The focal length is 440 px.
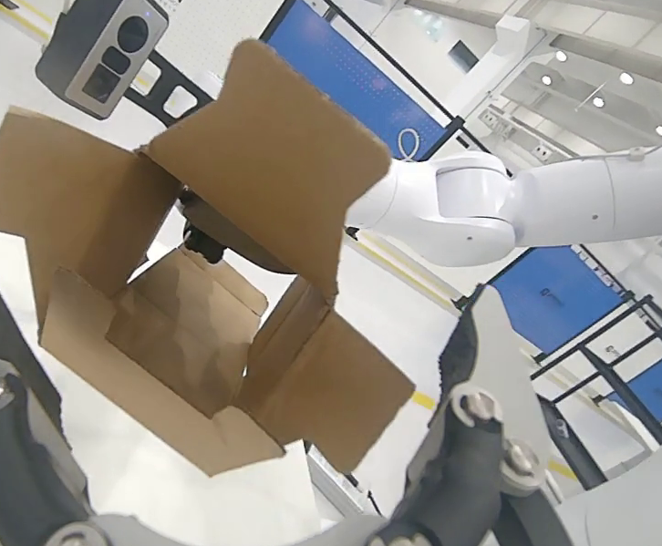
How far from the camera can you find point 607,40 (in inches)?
206.27

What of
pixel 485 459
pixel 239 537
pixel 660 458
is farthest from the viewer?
pixel 660 458

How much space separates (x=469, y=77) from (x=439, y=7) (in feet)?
3.909

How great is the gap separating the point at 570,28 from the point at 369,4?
8.549 ft

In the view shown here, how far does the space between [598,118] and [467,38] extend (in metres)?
2.031

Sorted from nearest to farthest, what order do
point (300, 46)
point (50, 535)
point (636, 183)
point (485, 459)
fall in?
point (50, 535)
point (485, 459)
point (636, 183)
point (300, 46)

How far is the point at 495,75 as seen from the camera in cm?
603.0

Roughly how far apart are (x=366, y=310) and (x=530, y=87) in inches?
194.78

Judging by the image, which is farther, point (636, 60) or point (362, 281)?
point (636, 60)

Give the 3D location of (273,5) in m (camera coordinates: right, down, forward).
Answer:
(-0.345, -1.656, 2.633)

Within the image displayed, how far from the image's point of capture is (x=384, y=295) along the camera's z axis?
3.303m

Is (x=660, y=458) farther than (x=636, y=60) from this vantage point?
No

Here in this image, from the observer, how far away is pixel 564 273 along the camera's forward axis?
4.415m

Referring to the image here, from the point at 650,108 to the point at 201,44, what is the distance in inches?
201.84

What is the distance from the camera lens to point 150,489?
0.354 meters

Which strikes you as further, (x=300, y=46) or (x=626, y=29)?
(x=626, y=29)

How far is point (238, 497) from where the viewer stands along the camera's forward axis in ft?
1.390

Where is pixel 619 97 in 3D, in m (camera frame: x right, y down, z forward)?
(3.359, -2.049, 5.593)

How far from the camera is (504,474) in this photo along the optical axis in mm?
79

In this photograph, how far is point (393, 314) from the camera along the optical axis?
3.125 metres

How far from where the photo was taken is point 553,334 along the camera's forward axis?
4.902 meters

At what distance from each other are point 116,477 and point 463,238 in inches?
15.91

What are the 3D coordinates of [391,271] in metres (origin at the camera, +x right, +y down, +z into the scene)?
(0.505, -0.016, 3.888)
